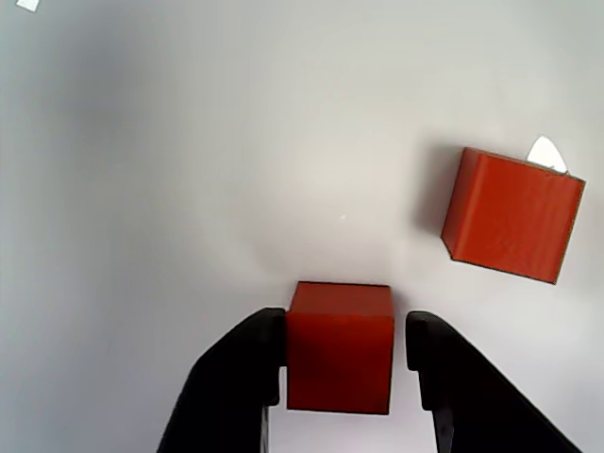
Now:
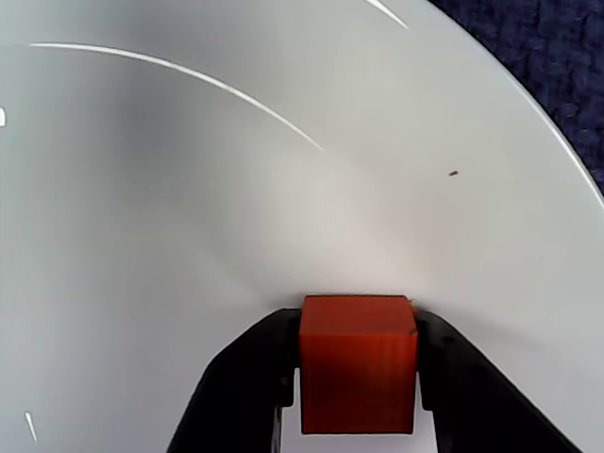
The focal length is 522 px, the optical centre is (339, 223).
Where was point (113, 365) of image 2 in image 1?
[250, 184]
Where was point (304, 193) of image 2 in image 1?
[519, 72]
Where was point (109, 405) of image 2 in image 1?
[219, 232]
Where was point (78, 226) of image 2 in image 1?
[276, 28]
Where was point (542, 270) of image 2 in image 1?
out of view
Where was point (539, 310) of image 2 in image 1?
out of view
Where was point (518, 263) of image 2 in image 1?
out of view
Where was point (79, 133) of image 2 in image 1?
out of view
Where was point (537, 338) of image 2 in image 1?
out of view
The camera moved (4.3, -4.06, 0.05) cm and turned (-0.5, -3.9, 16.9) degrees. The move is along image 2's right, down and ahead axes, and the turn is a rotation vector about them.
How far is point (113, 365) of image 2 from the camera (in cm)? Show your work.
Match in image 1: (250, 184)
Lens distortion: too large to triangulate
Depth ≈ 11.5 cm
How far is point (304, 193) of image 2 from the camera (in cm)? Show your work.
Match in image 1: (519, 72)
Lens distortion: too large to triangulate
Depth ≈ 10.3 cm
